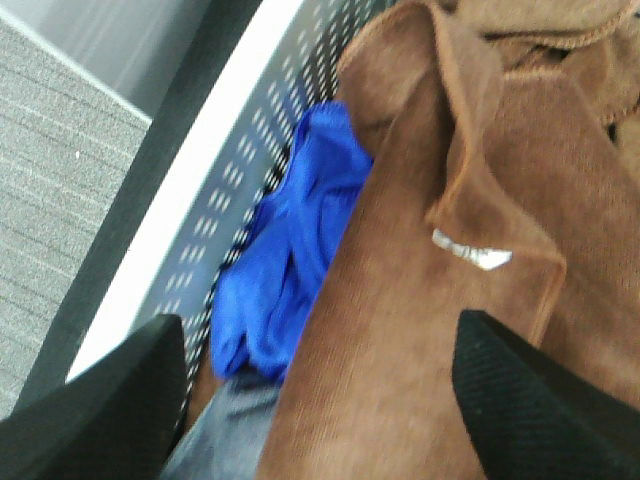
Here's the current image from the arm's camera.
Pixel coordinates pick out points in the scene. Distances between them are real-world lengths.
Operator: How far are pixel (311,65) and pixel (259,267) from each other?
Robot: 0.089 metres
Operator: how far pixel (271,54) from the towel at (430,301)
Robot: 0.116 metres
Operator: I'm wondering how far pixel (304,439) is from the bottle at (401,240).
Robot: I don't see the bottle anywhere in the frame.
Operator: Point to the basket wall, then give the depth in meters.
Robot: (221,191), 0.172 metres
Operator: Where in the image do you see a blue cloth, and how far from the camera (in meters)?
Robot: (291,251), 0.229 metres
